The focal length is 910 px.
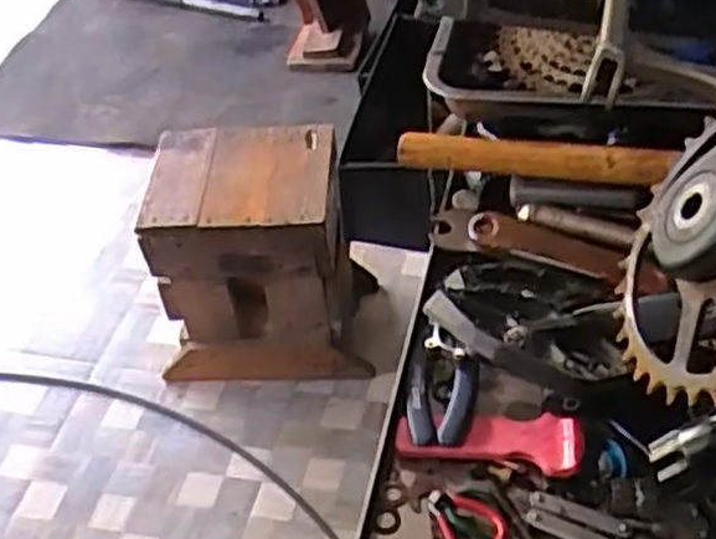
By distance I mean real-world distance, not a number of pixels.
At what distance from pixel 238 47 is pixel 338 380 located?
113.6cm

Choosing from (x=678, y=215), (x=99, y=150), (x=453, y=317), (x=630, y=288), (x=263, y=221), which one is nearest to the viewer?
(x=678, y=215)

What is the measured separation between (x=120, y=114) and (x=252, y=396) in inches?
33.55

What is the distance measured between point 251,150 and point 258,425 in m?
0.48

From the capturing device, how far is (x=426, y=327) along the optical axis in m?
0.62

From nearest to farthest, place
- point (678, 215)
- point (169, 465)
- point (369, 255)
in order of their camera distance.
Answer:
point (678, 215) < point (169, 465) < point (369, 255)

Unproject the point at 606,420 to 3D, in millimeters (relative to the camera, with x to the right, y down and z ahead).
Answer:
(156, 95, 565)

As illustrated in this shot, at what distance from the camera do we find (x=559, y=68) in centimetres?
72.2

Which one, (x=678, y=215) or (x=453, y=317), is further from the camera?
(x=453, y=317)

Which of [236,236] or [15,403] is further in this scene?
[15,403]

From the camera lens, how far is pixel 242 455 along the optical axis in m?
1.58

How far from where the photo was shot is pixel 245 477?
5.120 ft

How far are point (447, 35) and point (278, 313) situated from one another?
0.93 m

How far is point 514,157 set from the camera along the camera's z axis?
2.307ft

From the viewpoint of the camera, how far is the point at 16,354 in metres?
1.80

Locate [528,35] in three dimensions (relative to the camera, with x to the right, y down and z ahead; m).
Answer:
(0.141, -0.193, 0.747)

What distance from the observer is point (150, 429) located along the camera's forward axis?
1.64 meters

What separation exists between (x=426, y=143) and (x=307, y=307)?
34.94 inches

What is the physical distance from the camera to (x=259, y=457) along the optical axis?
1.57m

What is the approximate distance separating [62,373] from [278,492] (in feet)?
1.67

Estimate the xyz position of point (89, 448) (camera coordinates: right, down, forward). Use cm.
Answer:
(-47.2, 31.7, 163.9)

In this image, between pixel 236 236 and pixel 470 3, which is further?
pixel 236 236

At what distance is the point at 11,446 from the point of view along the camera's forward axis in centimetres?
166.3
